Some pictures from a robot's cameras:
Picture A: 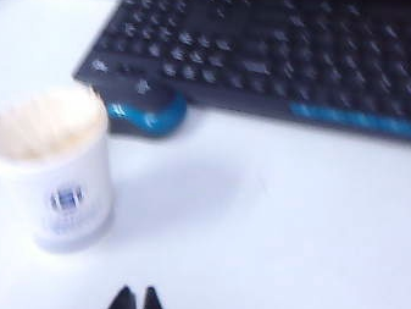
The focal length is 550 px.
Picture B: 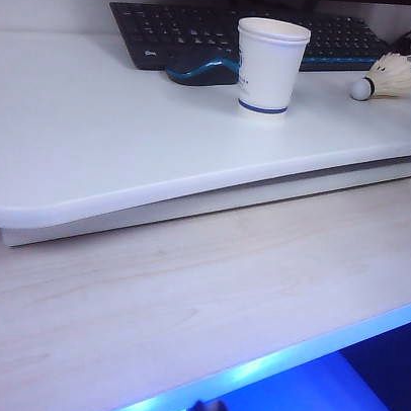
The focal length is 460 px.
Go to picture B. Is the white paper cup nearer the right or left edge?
right
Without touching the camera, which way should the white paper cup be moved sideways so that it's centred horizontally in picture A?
right
